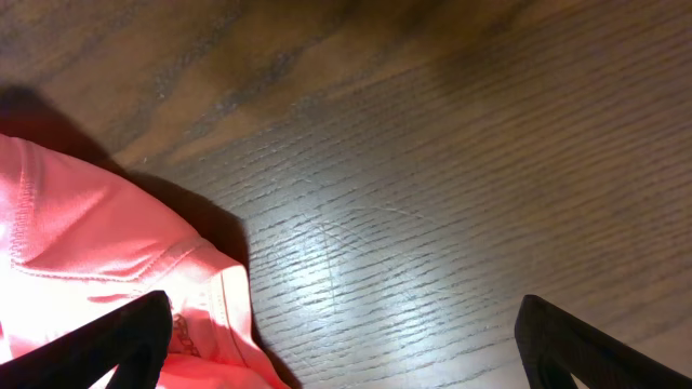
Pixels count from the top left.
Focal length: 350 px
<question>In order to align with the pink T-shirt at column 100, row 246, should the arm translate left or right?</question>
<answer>Left.</answer>
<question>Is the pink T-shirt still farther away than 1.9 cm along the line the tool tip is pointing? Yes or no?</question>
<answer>Yes.</answer>
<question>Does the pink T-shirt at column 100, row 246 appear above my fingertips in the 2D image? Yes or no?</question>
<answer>Yes.</answer>
